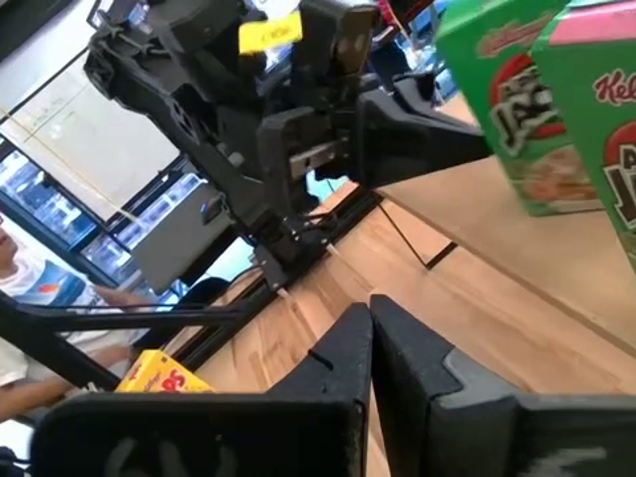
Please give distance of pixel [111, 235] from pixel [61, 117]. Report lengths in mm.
848 millimetres
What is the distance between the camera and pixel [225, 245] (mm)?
1029 millimetres
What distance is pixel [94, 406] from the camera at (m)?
0.036 metres
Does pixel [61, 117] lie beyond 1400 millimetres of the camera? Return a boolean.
True
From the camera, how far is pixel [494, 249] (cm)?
25.8 centimetres
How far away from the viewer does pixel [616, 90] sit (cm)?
11.3 centimetres
